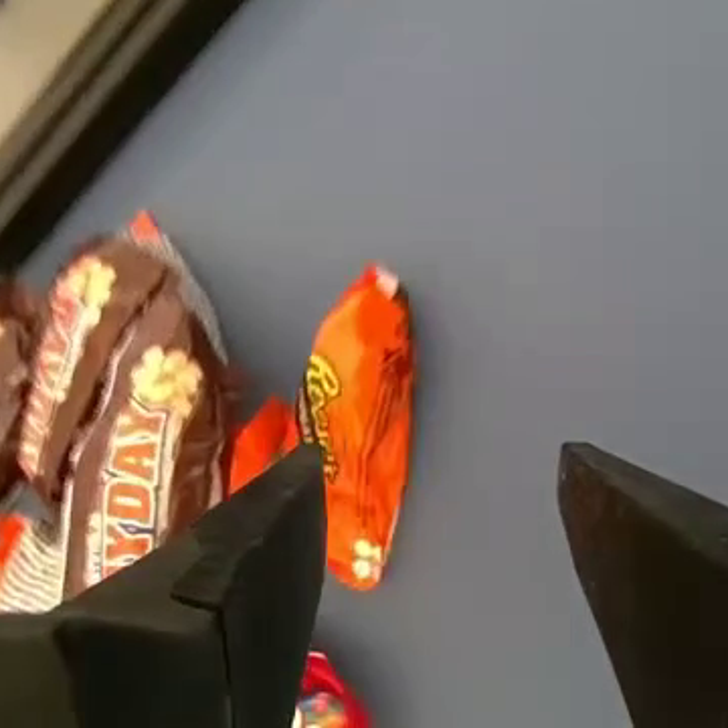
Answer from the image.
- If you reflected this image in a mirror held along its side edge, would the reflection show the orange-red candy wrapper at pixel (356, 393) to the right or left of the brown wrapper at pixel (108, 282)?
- Left.
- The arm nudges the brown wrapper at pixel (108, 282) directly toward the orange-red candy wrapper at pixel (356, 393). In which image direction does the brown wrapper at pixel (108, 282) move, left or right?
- Right.
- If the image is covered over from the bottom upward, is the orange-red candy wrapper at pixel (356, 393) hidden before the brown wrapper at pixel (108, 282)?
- Yes.
